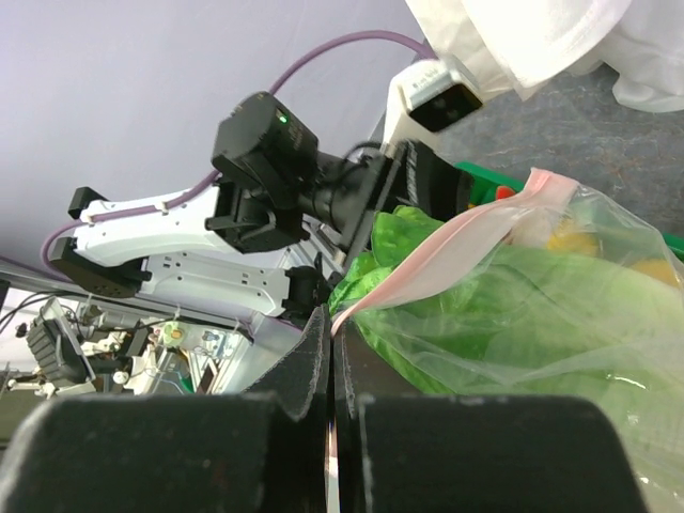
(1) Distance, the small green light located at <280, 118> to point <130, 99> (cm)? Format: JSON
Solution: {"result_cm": 55.0}
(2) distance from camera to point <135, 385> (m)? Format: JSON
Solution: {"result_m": 1.417}
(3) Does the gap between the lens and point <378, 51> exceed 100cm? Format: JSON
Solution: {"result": false}
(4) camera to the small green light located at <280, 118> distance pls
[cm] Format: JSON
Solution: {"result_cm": 28.9}
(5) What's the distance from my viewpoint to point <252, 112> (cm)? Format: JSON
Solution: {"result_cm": 29.7}
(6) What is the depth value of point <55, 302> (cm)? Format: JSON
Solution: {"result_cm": 85.1}
